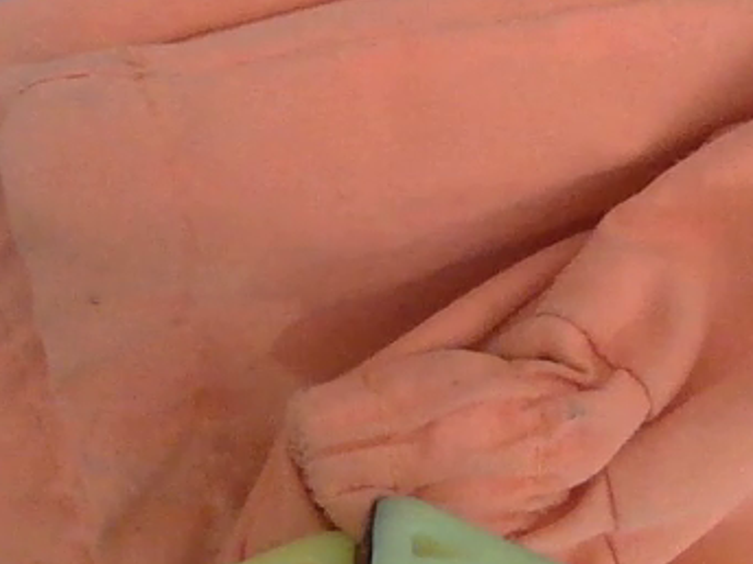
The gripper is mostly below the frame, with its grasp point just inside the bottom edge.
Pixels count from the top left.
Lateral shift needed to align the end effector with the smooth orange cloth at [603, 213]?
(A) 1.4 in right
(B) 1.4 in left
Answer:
(A)
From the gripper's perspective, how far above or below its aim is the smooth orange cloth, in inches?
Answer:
0.8 in up
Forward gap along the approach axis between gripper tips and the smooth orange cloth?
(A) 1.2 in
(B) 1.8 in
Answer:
(B)
